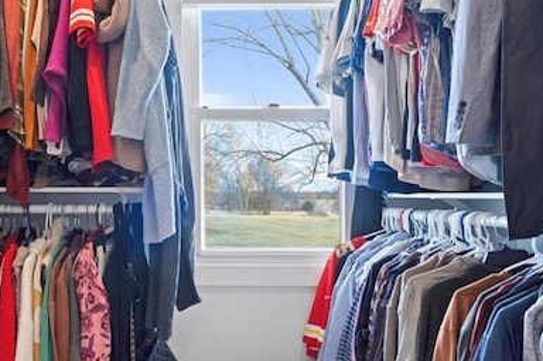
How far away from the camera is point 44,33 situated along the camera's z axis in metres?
1.43

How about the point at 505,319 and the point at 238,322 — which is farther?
the point at 238,322

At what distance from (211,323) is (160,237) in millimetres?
879

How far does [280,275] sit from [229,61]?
893mm

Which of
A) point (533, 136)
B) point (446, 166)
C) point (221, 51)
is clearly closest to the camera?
point (533, 136)

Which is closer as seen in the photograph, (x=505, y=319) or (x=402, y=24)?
(x=505, y=319)

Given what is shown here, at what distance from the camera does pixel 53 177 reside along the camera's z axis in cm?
176

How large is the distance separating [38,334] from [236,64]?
1388mm

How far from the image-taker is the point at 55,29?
144 cm

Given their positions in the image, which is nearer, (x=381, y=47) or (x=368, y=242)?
(x=381, y=47)

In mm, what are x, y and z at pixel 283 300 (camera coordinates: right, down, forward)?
(44, 468, 2310)

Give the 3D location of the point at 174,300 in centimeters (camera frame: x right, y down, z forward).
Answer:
(-28, 34, 166)

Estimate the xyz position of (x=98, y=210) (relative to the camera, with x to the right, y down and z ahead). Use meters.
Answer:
(-0.54, 0.09, 1.79)

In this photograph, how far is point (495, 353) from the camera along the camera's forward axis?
1.10m

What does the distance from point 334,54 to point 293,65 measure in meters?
0.57

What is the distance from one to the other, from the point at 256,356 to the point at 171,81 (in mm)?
1166

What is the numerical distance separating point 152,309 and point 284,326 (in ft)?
2.57

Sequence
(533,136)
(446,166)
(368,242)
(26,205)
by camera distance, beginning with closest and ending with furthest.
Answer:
(533,136) < (446,166) < (26,205) < (368,242)

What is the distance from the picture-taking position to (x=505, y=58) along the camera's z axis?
1.00m

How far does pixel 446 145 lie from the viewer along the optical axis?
126cm

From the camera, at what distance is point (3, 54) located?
140cm

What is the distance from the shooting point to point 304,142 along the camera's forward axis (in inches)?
96.6

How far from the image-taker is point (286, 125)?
2446 mm
